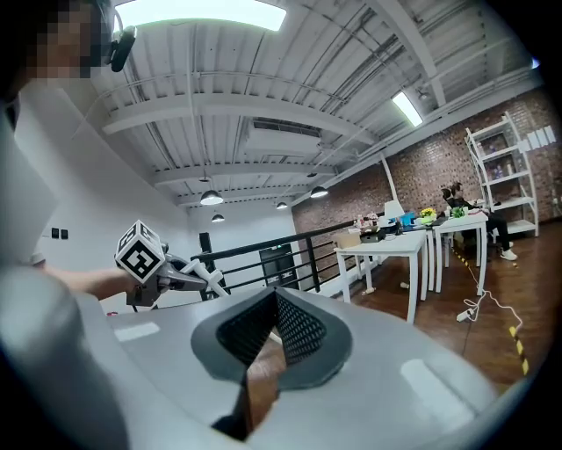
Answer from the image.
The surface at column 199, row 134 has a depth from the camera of 196 centimetres.
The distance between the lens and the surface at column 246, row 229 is 569 centimetres.
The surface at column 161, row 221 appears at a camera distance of 273 centimetres.
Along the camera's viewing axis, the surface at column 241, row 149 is 276 centimetres out.
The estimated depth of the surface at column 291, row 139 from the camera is 223 centimetres.
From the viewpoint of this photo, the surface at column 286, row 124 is 217 centimetres away.
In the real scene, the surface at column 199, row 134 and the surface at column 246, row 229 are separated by 420 centimetres, point to point.
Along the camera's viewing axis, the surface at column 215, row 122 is 182 centimetres out.
